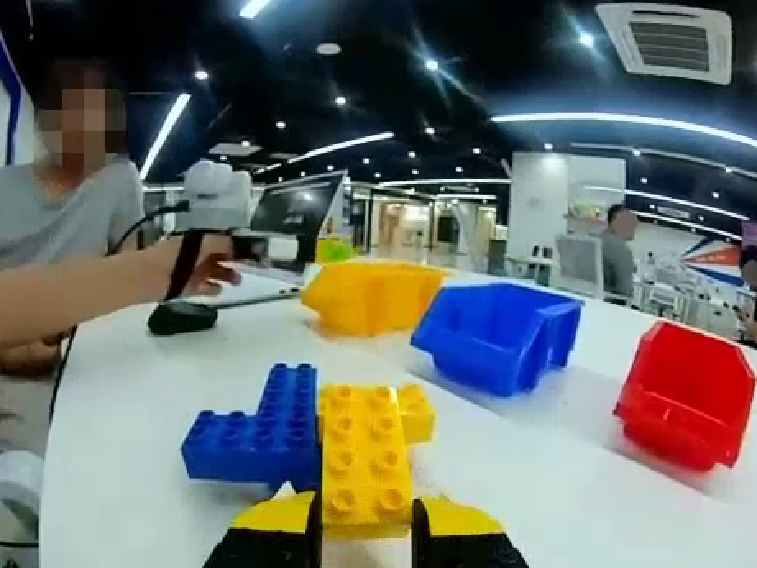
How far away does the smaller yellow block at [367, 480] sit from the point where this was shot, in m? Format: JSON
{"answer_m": 0.113}

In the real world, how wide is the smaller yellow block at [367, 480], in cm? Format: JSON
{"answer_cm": 3.1}

